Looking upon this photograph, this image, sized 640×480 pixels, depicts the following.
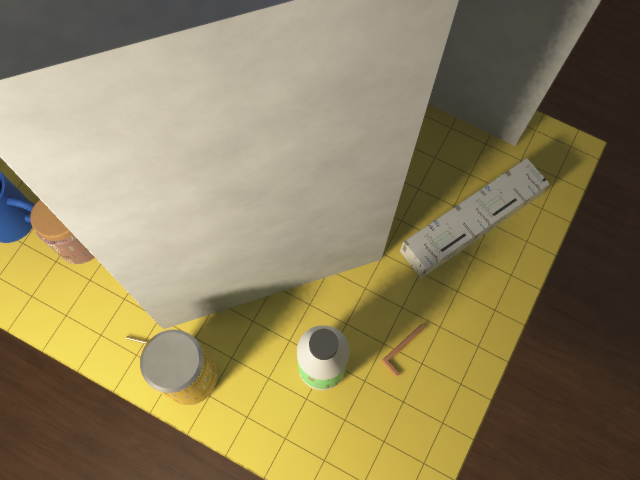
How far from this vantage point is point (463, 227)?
0.870m

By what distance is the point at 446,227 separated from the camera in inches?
34.25

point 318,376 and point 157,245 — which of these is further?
point 318,376

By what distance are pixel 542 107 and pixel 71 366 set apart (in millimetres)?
1412

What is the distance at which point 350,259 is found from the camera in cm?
84.9

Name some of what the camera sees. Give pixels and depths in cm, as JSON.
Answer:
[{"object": "bottle", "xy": [322, 357], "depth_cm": 70.7}, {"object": "can", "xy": [178, 367], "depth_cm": 72.6}]

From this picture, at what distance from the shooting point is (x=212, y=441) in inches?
32.24

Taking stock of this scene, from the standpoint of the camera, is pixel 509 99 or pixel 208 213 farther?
pixel 509 99

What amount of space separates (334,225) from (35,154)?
1.147 feet

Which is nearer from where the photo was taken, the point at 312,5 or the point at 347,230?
the point at 312,5

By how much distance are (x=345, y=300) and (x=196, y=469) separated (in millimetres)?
832

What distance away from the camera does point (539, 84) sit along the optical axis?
81.3 cm

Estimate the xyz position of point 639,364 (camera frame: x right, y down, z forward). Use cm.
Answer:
(73.2, 28.5, 161.3)

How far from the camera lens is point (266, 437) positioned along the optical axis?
2.694 ft

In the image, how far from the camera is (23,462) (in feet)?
5.015

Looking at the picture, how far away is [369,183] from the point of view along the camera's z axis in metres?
0.642

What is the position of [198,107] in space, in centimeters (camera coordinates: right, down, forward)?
(-7.5, -8.2, 43.4)

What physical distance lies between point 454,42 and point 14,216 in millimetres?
568
